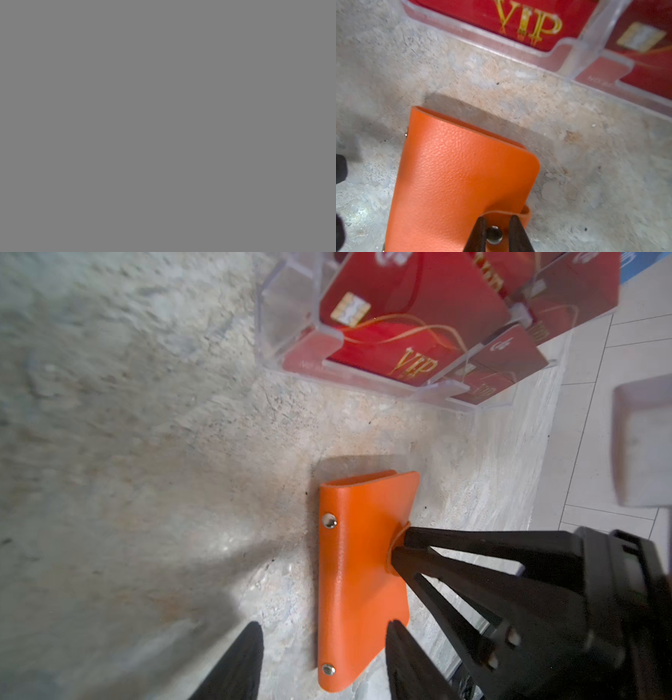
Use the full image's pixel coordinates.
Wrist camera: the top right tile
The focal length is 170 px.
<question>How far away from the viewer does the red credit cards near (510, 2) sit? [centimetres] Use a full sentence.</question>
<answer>The camera is separated from the red credit cards near (510, 2) by 6.6 cm.</answer>
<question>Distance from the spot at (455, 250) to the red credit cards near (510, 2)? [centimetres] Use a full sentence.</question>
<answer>The real-world distance between the red credit cards near (510, 2) and the spot at (455, 250) is approximately 12.1 cm.</answer>
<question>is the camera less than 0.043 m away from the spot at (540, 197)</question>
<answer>no</answer>
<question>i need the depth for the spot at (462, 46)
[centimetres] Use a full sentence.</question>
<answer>In this image, the depth of the spot at (462, 46) is roughly 9.3 cm.</answer>
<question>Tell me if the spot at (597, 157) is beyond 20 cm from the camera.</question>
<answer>no</answer>
